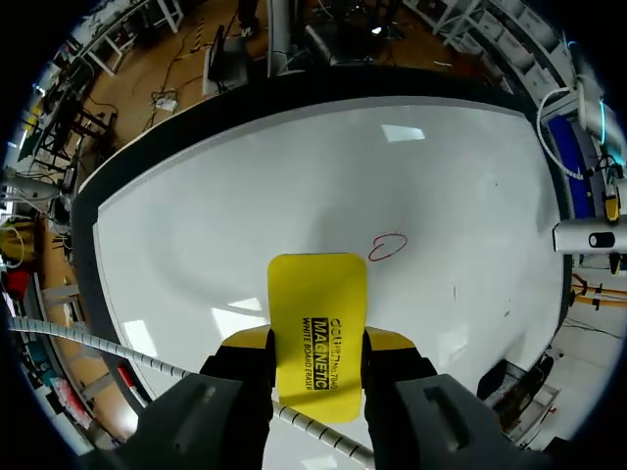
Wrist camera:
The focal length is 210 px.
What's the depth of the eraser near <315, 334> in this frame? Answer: I'd say 90 millimeters.
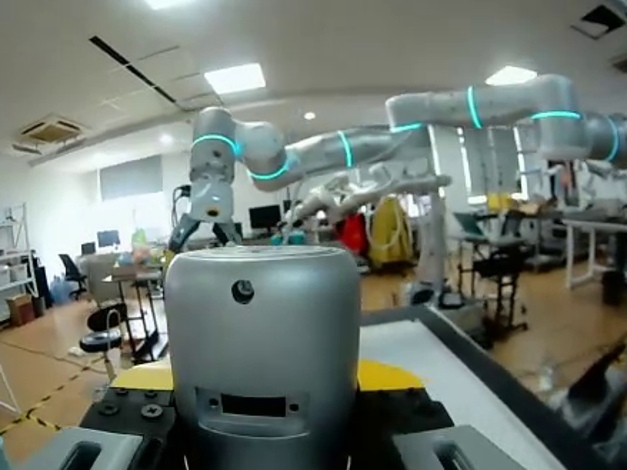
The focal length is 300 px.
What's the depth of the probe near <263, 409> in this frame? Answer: I'd say 66 millimeters.
